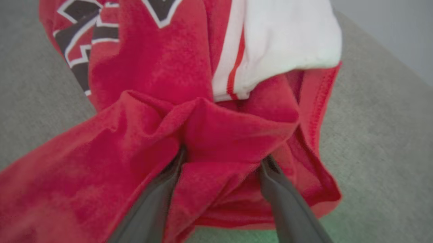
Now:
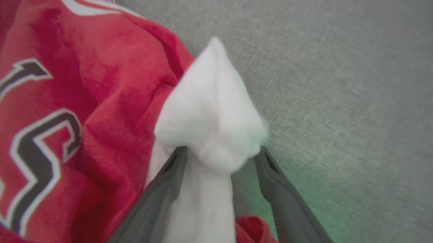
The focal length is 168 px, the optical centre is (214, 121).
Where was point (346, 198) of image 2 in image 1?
out of view
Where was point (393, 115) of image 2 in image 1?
out of view
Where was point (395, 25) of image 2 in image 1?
out of view
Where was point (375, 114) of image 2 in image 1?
out of view
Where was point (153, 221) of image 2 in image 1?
on the gripper
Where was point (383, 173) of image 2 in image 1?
out of view
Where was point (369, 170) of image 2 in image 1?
out of view
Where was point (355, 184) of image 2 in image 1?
out of view
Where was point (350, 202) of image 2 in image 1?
out of view
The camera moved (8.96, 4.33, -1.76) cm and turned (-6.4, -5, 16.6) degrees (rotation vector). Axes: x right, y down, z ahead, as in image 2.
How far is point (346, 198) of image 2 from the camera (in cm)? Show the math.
Same point in image 1: out of view, so can't triangulate
Depth by eye ≈ 10.7 cm
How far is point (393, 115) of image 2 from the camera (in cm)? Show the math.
Same point in image 1: out of view, so can't triangulate
Depth by eye ≈ 12.2 cm
